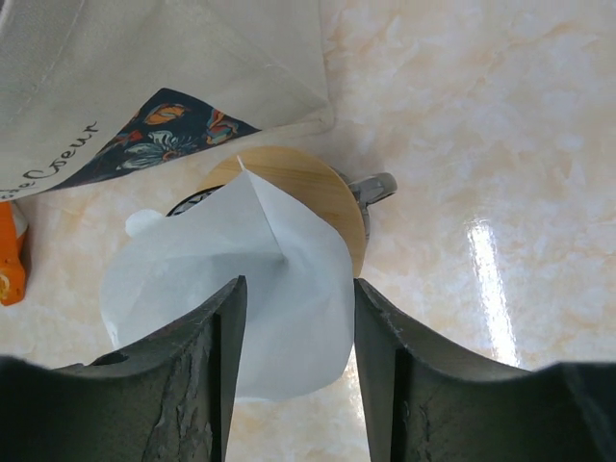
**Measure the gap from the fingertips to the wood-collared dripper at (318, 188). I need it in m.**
The distance from the fingertips to the wood-collared dripper at (318, 188) is 0.092 m.

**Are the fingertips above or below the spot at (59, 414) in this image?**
The fingertips appear above the spot at (59, 414) in the image.

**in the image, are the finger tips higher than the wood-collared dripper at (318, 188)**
No.

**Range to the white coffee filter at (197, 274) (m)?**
The estimated depth of the white coffee filter at (197, 274) from the camera is 0.166 m.

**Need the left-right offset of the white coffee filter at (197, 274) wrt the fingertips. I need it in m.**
Lining my fingers up with the white coffee filter at (197, 274) takes a sideways move of 0.045 m to the left.

